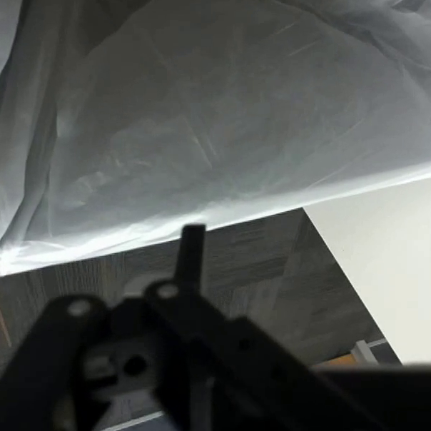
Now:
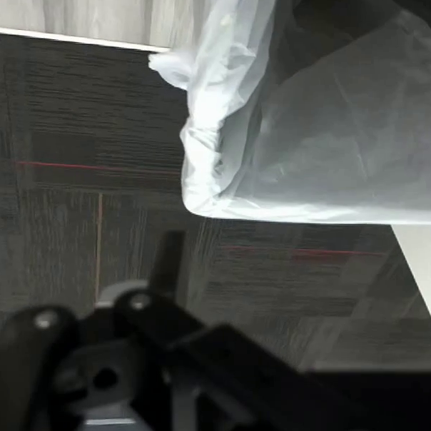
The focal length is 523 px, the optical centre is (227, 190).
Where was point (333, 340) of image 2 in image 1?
[271, 302]
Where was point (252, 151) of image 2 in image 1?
[48, 166]
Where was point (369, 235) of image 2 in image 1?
hidden
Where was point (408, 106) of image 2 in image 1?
[250, 58]
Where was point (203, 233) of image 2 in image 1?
hidden
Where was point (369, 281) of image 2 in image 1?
[292, 237]
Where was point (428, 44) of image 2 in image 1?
out of view
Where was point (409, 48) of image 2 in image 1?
out of view
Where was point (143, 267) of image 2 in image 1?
[47, 285]
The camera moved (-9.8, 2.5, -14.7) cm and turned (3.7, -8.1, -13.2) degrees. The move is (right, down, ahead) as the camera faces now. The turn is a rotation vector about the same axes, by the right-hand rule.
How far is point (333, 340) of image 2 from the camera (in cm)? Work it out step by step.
Same point in image 1: (271, 302)
Lens distortion: small
Without the rotation = (271, 302) rotated by (-3.7, 8.1, 13.2) degrees = (316, 356)
Shift in x = 316 - 333 = -17 px
Pixels from centre = 316 - 227 = 89 px
Depth = (focal length * move right - pixels from centre * move ahead) / shift = (523 * (-9.8) - 89 * (-14.7)) / (-17) = (-5125.4 - (-1308.3)) / (-17) = -3817.1 / (-17) = 224.5 cm
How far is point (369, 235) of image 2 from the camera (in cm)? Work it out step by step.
Same point in image 1: hidden, so can't triangulate
Depth: about 175.1 cm
